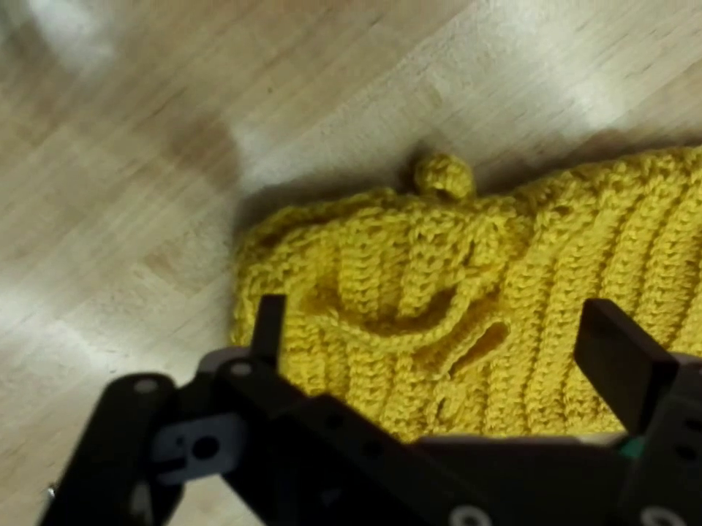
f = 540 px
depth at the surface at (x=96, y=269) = 0.195m
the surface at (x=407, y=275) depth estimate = 0.208m
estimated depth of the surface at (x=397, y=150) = 0.205m
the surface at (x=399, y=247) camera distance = 0.206m
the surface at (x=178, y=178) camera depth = 0.187m
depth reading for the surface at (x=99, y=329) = 0.208m
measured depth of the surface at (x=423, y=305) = 0.226m
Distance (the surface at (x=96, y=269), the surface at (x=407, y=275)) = 0.116m
